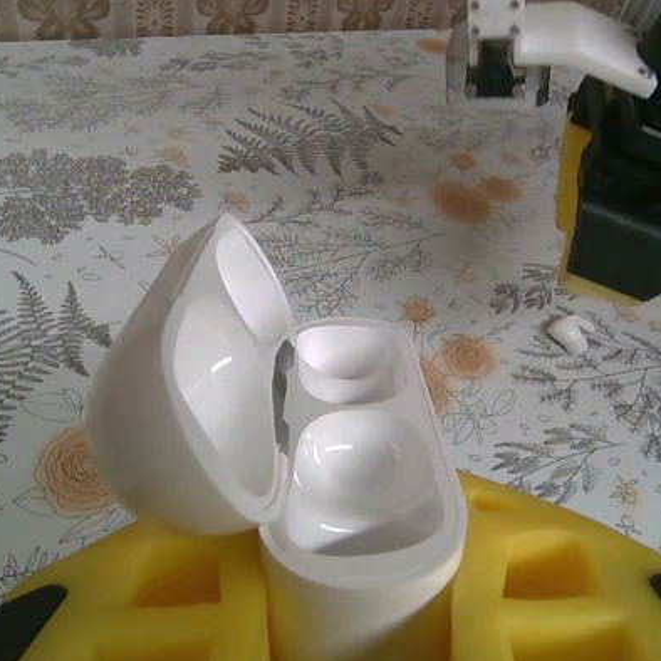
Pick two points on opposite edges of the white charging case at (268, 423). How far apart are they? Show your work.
Actual size ≈ 4.2 cm
Opposite edges: (144, 298), (437, 594)
Size in the image = √((437 - 144)² + (594 - 298)²) = 416 px
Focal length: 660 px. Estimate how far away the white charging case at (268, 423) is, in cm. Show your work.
Depth = focal length · actual size / size in the image = 660 · 4.2 / 416 = 6.7 cm
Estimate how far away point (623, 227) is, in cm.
25.2
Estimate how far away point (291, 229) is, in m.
0.394
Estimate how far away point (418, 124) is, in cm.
52.3
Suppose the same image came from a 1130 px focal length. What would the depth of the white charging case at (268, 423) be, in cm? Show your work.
Depth = focal length · actual size / size in the image = 1130 · 4.2 / 416 = 11.4 cm
